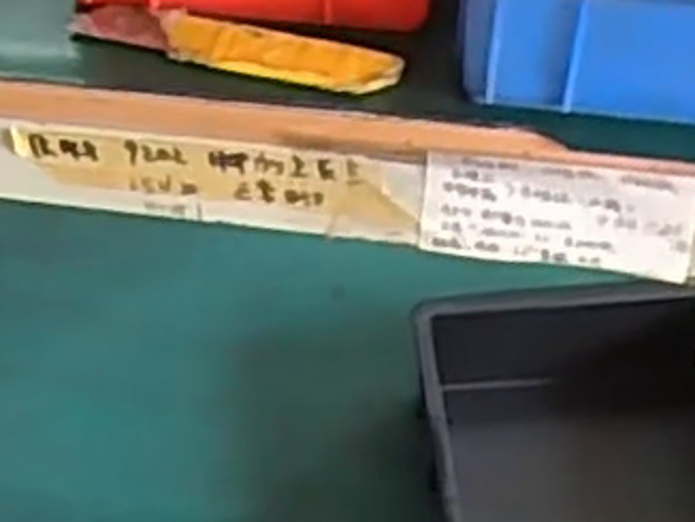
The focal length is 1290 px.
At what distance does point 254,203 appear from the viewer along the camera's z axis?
43.0 centimetres

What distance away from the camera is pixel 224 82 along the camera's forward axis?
40.1cm

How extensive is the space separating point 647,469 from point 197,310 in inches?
13.30

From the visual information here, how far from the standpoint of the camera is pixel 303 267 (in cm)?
95.0

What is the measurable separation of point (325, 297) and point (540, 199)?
0.529m

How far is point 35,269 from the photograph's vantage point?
968 millimetres

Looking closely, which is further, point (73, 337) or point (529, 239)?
point (73, 337)

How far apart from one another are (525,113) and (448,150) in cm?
2.5

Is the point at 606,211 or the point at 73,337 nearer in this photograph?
the point at 606,211

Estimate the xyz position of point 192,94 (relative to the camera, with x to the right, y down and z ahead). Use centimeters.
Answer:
(-4.8, -5.2, 40.3)

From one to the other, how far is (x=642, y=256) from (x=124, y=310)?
0.584 m

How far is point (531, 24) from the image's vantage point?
1.203 feet

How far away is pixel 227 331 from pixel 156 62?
531 mm

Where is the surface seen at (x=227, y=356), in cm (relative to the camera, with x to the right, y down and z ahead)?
(-8.6, 6.8, 91.3)

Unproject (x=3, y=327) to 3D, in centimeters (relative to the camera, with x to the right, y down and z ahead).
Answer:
(-25.1, 4.8, 92.9)

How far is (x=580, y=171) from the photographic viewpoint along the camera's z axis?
39.3cm

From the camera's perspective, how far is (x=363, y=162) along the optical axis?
1.345 feet

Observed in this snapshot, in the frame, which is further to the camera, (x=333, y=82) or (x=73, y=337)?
(x=73, y=337)

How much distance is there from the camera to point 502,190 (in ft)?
1.337

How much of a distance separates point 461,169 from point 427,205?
0.020 metres

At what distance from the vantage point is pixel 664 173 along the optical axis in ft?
1.277
